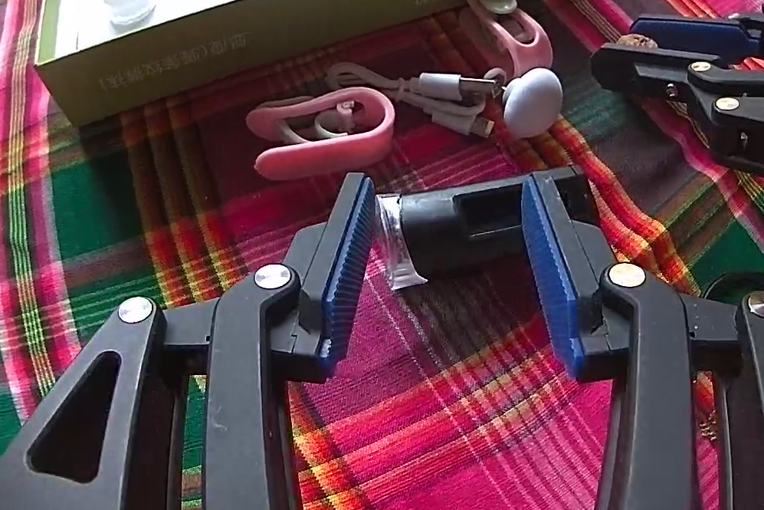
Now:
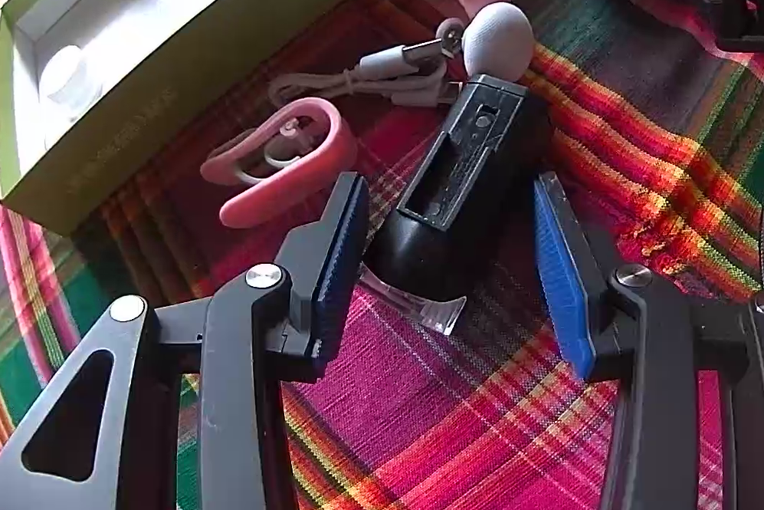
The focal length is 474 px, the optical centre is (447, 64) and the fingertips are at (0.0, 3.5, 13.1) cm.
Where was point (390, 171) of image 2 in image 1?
[414, 173]
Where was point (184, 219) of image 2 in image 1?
[207, 153]
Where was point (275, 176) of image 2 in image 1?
[321, 142]
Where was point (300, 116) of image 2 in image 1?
[356, 101]
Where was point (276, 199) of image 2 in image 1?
[315, 162]
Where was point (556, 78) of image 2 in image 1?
[566, 144]
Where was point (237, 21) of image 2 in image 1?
[317, 4]
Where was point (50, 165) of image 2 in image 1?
[96, 57]
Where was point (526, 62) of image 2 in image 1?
[549, 124]
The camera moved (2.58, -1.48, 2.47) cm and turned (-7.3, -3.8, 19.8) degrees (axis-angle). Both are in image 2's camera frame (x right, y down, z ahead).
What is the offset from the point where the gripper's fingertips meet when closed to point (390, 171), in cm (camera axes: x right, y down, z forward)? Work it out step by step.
Match in image 1: (414, 173)
Lens distortion: small
Corrected for the turn = (414, 173) rotated by (7.3, 3.8, -19.8) degrees = (473, 111)
Disparity in x = 473 - 390 = 83 px
Pixels from centre = 473 - 447 = 26 px
Depth = (focal length · move right - pixels from centre · move ahead) / disparity = (474 · 2.58 - 26 · 2.47) / 83 = (1222.92 - 64.22) / 83 = 1158.7 / 83 = 14.0 cm
Right of the camera = (x - centre x) · depth / focal length = (390 - 447) · 14.0 / 474 = -1.7 cm
Down from the camera = (y - centre y) · depth / focal length = (171 - 64) · 14.0 / 474 = 3.2 cm
Offset = (right, down, depth) - fingertips = (-1.7, 3.2, 14.0) - (0.0, 3.5, 13.1) = (-1.7, -0.3, 0.9) cm
Between the fingers? maybe
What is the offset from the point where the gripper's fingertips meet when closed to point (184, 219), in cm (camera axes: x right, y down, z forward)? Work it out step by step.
Match in image 1: (207, 153)
Lens distortion: too large to triangulate
Estimated depth ≈ 13.4 cm
Right of the camera ≈ -8.8 cm
Down from the camera ≈ 5.2 cm
Offset = (right, down, depth) - fingertips = (-8.8, 5.2, 13.4) - (0.0, 3.5, 13.1) = (-8.8, 1.7, 0.3) cm
Between the fingers? no
